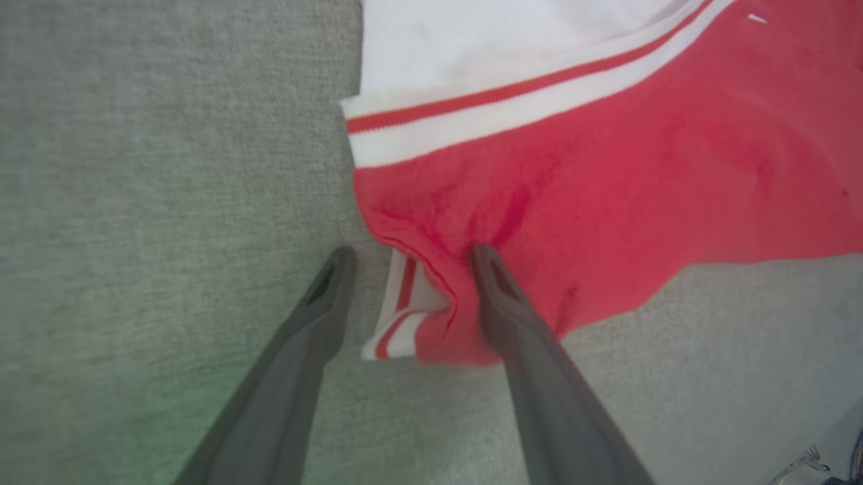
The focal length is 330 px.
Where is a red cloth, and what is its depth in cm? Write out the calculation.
Pixel: (640, 168)
Edges: (576, 53), (649, 297)
Span in pixels = sqrt((649 - 576)^2 + (297 - 53)^2) = 255 px
True span: about 9.8 cm
Distance = focal length * true span / span in pixels = 330 * 9.8 / 255 = 12.7 cm
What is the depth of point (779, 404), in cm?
16.7
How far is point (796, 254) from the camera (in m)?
0.163
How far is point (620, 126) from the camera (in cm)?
12.3
